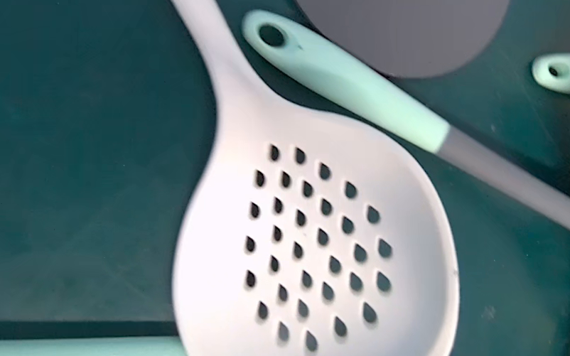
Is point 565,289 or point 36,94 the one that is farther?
point 565,289

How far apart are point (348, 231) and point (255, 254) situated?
4.0 cm

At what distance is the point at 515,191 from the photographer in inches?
8.38

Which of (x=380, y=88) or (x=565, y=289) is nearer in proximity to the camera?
(x=380, y=88)

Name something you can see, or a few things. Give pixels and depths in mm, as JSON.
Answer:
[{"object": "white skimmer", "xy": [310, 293], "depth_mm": 193}]

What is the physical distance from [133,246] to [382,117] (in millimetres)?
112

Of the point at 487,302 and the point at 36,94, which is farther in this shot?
the point at 487,302

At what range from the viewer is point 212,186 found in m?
0.200

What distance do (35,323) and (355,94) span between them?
0.143m

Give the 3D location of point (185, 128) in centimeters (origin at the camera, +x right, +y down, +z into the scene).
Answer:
(-3.9, -2.0, 20.1)

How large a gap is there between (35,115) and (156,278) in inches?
2.86

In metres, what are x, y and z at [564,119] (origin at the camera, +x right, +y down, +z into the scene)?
(0.162, -0.031, 0.256)

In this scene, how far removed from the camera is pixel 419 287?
167 millimetres

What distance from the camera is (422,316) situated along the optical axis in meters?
0.165

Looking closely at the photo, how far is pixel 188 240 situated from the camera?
200 mm

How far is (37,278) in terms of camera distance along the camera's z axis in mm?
190

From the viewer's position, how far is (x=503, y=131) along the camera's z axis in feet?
0.802

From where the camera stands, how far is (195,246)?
0.657 feet
